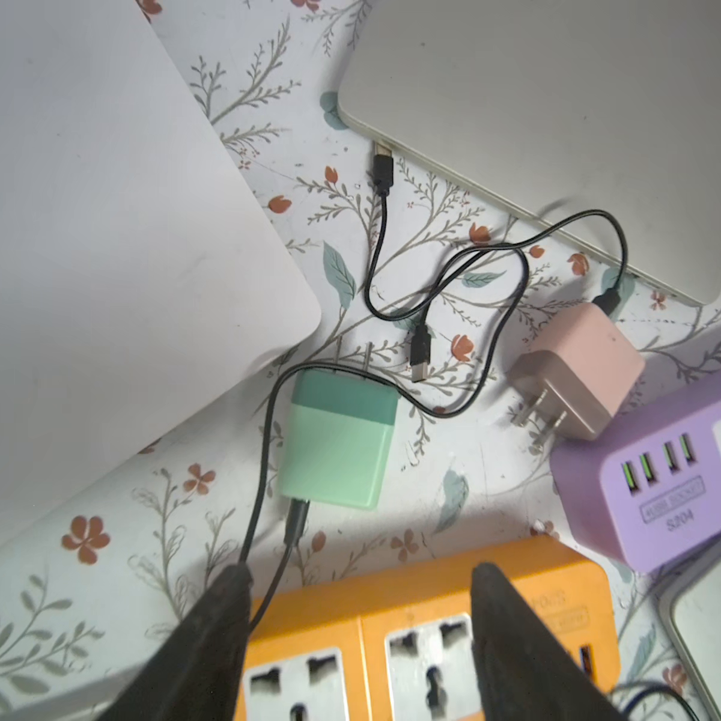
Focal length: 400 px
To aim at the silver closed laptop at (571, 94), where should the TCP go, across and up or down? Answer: 9.3cm right and 10.6cm up, roughly.
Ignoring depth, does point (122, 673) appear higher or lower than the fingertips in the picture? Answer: In the picture, point (122, 673) appears lower than the fingertips.
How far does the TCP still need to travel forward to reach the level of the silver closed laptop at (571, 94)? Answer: 15.2cm forward.
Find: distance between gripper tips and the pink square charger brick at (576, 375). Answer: roughly 12.4cm
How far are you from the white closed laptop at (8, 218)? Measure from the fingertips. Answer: The fingertips are 16.6cm from the white closed laptop at (8, 218).
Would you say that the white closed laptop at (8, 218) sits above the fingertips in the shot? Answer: Yes.
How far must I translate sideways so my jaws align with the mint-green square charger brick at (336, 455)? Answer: 1.3cm left, roughly.
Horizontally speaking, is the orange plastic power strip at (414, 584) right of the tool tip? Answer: yes
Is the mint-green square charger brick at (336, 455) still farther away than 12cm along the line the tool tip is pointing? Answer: no
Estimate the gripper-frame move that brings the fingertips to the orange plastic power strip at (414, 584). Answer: Measured from the fingertips in the gripper's frame, the orange plastic power strip at (414, 584) lies 1.8cm right, 5.7cm down and 4.1cm forward.
